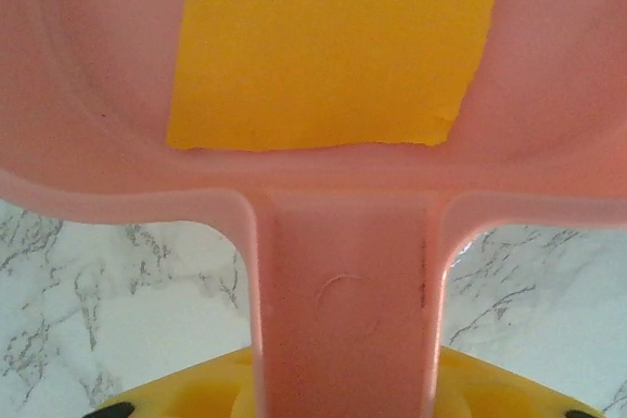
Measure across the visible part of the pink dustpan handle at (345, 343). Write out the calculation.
Actual size ≈ 2.5 cm
Edge pixels: (254, 343), (437, 343)
Size in pixels = 437 - 254 = 183 px
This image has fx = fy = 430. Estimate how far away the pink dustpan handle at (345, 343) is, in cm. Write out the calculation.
Distance = focal length × actual size / size in pixels = 430 × 2.5 / 183 = 5.9 cm
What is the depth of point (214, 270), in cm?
12.5
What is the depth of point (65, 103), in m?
0.082
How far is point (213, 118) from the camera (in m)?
0.090
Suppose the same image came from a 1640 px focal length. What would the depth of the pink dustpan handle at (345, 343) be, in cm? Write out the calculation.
Distance = focal length × actual size / size in pixels = 1640 × 2.5 / 183 = 22.4 cm
